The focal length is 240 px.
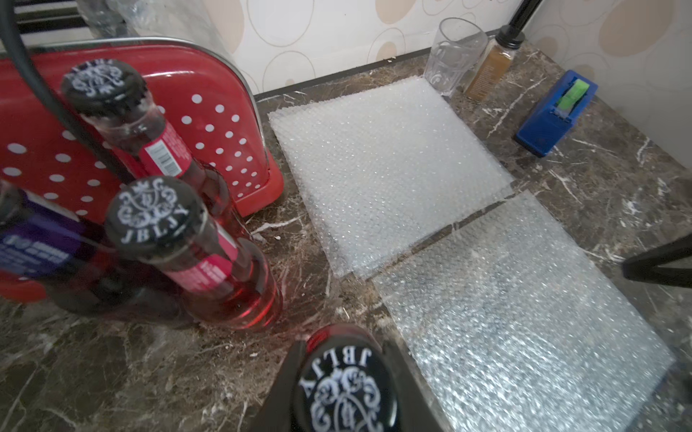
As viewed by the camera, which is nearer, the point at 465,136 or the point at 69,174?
the point at 69,174

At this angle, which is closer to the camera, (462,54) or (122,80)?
(122,80)

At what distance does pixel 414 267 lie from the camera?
310 millimetres

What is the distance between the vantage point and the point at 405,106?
0.428 metres

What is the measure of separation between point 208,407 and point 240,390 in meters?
0.029

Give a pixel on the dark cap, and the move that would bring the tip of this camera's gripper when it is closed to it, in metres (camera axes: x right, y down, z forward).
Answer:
[346,388], offset (0.001, -0.010, -0.035)

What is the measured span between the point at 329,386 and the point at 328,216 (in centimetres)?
26.2

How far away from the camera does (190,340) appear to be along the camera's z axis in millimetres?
245

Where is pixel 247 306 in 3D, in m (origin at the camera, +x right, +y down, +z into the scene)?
(-0.059, 0.053, 0.150)

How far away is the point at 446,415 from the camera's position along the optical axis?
0.247 m

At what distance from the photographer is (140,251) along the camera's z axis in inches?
2.96

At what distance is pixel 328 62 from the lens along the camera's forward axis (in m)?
0.459

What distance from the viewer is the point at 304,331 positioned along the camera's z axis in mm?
261

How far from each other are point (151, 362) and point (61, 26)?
254 millimetres

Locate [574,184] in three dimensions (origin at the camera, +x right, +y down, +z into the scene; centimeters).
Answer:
(39.8, -5.1, 41.4)

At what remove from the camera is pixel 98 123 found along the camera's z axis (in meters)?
0.101

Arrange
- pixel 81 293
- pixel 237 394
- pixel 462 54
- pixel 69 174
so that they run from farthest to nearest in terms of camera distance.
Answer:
pixel 462 54
pixel 237 394
pixel 69 174
pixel 81 293

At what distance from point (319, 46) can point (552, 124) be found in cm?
40.8
